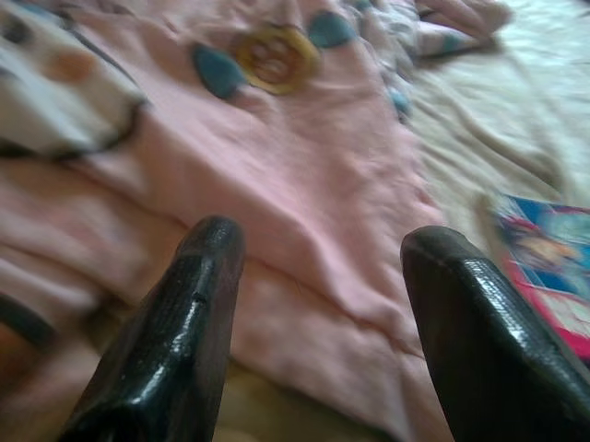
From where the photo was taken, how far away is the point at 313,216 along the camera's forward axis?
0.833ft

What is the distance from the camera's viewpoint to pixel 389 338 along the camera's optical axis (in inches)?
8.49

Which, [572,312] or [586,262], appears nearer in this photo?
[572,312]

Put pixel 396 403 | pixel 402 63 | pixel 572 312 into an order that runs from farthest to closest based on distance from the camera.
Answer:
1. pixel 402 63
2. pixel 572 312
3. pixel 396 403

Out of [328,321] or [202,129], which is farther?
[202,129]

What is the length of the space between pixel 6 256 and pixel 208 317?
15.7 cm

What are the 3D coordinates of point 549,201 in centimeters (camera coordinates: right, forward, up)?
(25.2, 36.5, 1.8)

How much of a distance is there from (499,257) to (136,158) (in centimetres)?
27.1

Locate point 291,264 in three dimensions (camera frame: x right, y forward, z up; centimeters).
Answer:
(-0.3, 22.1, -2.7)

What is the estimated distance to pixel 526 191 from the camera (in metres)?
0.371

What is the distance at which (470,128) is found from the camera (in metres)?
0.427

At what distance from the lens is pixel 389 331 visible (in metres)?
0.217

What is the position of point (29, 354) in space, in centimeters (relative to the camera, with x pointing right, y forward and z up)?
(-12.2, 16.7, -6.2)

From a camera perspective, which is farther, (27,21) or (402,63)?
(402,63)

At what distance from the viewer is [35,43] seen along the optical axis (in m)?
0.219

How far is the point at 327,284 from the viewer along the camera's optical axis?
0.722 feet

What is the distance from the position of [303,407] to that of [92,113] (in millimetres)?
205

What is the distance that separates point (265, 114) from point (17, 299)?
21.1 centimetres

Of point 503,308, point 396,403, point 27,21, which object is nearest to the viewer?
point 503,308

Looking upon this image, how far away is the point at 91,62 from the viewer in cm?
22.5

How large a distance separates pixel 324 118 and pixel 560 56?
1.975 feet

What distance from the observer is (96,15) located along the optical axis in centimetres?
29.6

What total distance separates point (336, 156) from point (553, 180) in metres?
0.256
